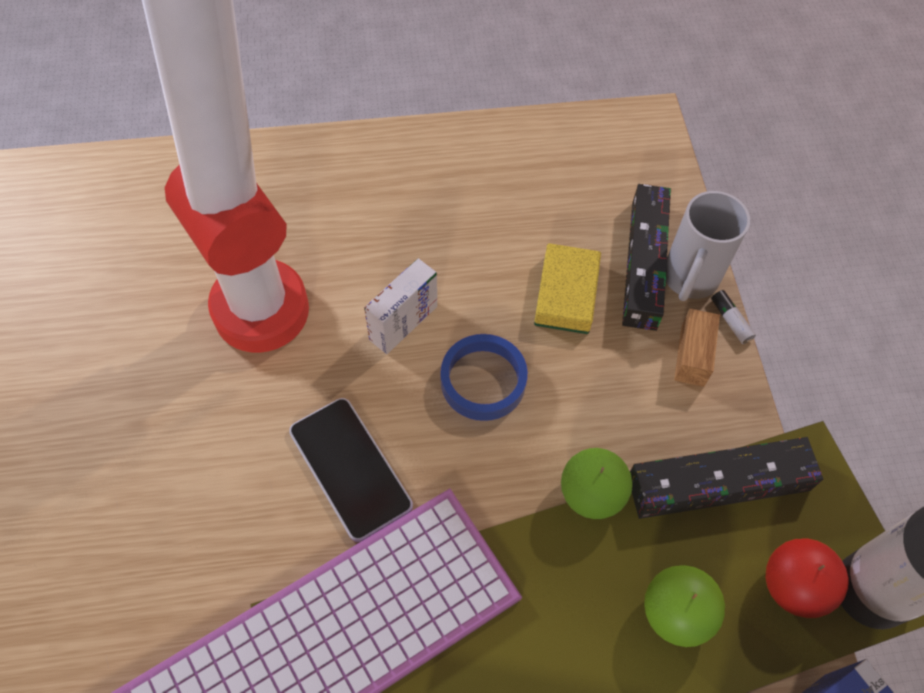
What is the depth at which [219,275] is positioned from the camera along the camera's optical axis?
902 mm

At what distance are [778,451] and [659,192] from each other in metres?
0.339

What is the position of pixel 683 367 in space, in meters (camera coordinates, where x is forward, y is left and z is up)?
(0.953, -0.238, -0.023)

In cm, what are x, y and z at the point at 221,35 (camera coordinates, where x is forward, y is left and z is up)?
(65.0, 17.6, 22.8)

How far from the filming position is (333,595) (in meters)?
0.848

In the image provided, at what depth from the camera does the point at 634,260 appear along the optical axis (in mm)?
1010

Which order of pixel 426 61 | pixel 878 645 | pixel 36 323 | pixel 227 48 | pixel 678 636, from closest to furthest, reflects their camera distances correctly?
pixel 227 48, pixel 678 636, pixel 36 323, pixel 878 645, pixel 426 61

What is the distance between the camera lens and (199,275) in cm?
103.7

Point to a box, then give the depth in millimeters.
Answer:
(724,477), 889 millimeters

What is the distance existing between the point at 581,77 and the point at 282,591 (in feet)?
5.569

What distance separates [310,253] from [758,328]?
1.154 m

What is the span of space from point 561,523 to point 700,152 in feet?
4.706

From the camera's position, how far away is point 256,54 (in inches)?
87.67

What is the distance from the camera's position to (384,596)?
33.40 inches

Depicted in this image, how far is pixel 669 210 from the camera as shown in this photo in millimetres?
1044

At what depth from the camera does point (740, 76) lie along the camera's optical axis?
2.218 metres

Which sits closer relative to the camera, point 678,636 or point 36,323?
point 678,636

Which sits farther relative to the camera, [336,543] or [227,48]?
[336,543]
